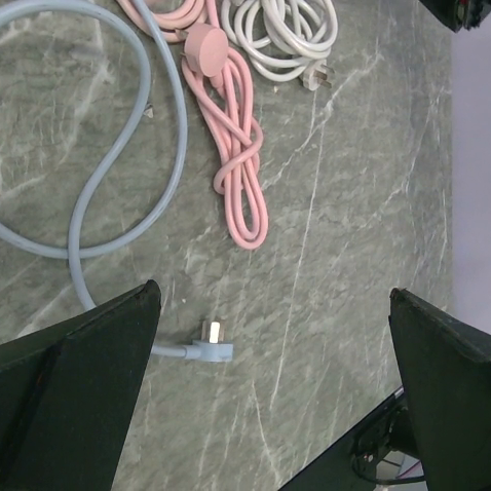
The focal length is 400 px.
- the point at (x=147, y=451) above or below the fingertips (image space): Below
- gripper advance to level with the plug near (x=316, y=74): 34 centimetres
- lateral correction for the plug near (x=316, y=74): Right
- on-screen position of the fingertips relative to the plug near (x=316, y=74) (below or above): Below
